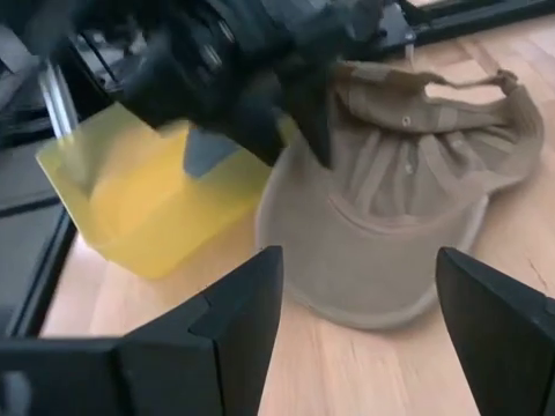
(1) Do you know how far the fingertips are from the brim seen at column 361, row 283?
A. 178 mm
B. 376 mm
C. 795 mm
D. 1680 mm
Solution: A
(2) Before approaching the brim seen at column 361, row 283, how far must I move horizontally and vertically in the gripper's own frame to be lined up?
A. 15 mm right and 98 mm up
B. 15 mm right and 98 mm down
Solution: B
